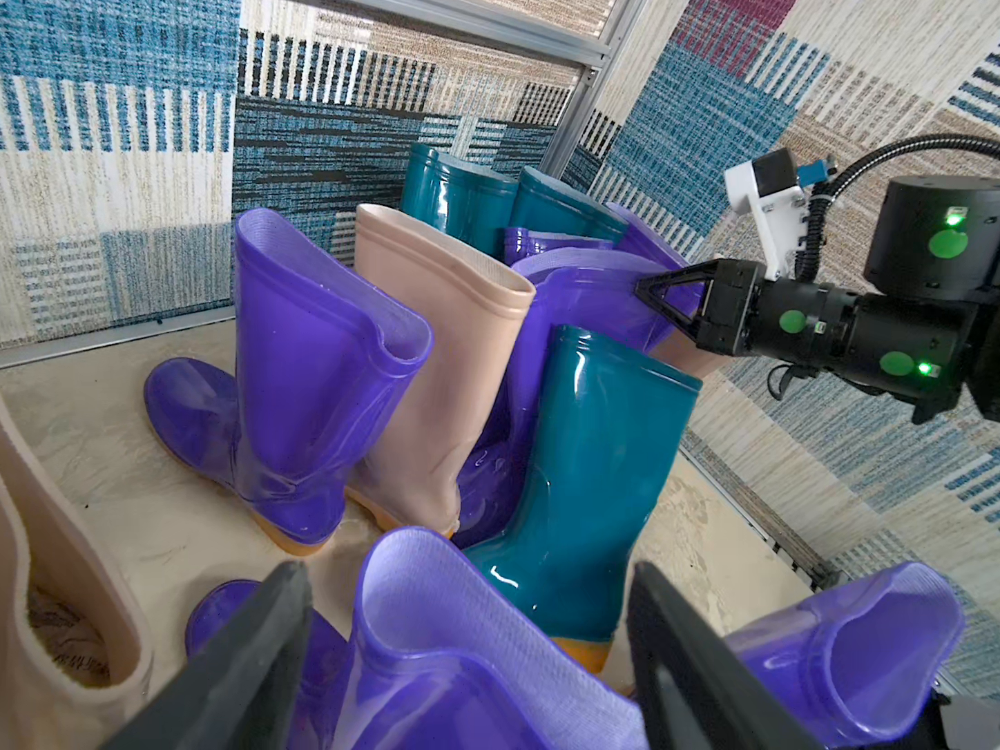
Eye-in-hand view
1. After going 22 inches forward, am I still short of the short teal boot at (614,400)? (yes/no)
no
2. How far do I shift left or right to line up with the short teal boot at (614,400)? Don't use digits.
five inches right
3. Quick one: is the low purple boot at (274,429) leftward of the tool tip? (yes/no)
yes
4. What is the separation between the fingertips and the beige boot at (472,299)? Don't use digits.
nine inches
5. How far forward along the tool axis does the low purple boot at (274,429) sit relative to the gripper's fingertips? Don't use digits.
eight inches
